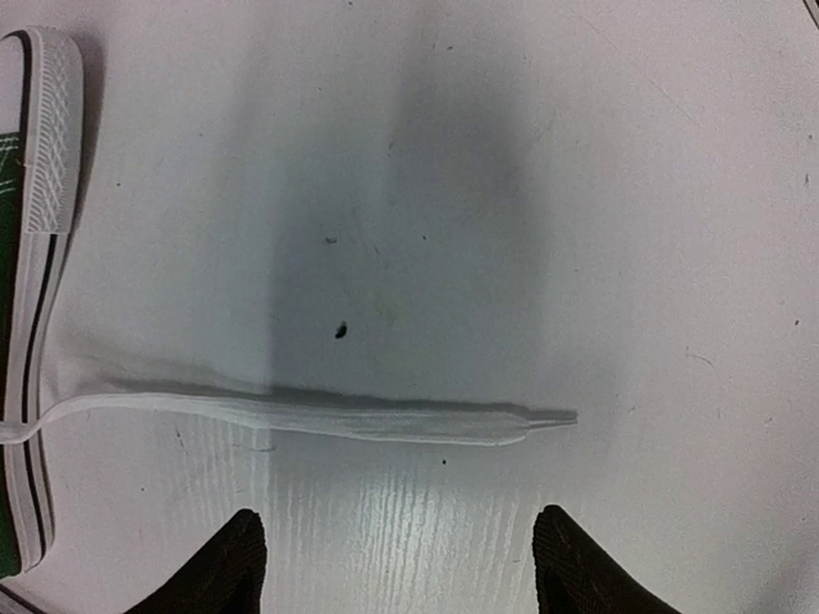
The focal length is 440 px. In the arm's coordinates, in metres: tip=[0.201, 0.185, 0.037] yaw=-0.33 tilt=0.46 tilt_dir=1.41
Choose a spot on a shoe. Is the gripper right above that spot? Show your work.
Shoe: pixel (27, 236)
Going straight down, the gripper lands at: (418, 463)
Error right in the image ~ -0.142 m
Error up in the image ~ 0.078 m
Image right, in the arm's axes = (cos(yaw), sin(yaw)) = (cos(-0.33), sin(-0.33)) = (0.946, -0.324)
Image up, in the arm's axes = (-sin(yaw), cos(yaw)) = (0.324, 0.946)
Move = error right * image right + error up * image up = -0.142 * (0.946, -0.324) + 0.078 * (0.324, 0.946) = (-0.109, 0.120) m
Target = tip + move = (0.201, 0.185) + (-0.109, 0.120) = (0.092, 0.305) m
Length of the move = sqrt((-0.109)**2 + 0.120**2) = 0.162 m
Lined up (within 0.02 m)? 0.162 >= 0.02, so no
